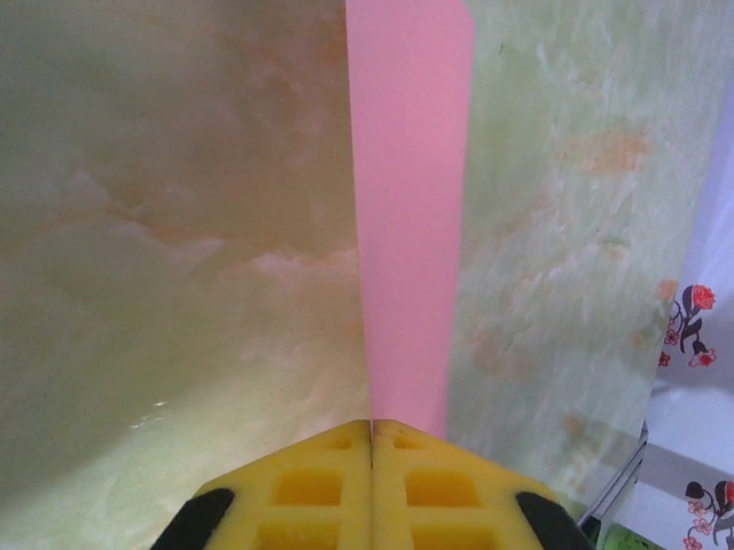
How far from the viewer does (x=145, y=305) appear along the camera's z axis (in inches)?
3.50

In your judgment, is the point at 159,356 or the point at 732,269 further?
the point at 732,269

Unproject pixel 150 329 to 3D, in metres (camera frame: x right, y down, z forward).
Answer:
(-0.044, 0.011, 0.091)

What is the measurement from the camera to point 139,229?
0.279ft

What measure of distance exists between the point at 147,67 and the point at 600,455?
483mm

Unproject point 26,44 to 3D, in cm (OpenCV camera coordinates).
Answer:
(-5.1, -3.5, 6.8)

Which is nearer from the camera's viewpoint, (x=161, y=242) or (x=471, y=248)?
(x=161, y=242)

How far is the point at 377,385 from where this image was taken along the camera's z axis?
14.9 centimetres

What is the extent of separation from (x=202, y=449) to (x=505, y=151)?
0.481 ft

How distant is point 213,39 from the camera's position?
87 mm

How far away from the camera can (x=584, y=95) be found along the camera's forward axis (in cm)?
21.9

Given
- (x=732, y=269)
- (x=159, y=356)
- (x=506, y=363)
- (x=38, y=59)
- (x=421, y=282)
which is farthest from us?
(x=732, y=269)

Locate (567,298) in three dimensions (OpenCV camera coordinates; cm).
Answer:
(11.7, 1.4, 26.2)

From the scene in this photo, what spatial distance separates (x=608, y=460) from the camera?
1.502 feet

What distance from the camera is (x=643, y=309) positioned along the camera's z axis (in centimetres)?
42.4

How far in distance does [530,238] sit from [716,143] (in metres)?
0.48

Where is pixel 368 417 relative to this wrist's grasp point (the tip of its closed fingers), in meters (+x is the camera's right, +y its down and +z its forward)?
(-0.001, 0.018, 0.054)

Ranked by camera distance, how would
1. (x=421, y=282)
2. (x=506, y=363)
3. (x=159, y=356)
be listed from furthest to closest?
(x=506, y=363) > (x=421, y=282) > (x=159, y=356)

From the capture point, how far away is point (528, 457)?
0.900 feet

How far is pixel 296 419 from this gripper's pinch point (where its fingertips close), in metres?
0.04

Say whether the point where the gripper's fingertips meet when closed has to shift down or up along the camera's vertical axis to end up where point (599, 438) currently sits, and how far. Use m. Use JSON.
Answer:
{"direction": "down", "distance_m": 0.119}

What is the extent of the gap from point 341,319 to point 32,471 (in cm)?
7.6

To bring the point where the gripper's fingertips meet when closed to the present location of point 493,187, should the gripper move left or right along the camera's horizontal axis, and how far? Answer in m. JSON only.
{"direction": "right", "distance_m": 0.048}

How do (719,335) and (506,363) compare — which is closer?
(506,363)

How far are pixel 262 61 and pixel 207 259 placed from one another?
44mm

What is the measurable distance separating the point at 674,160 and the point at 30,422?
465mm

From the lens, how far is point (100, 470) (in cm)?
8.9
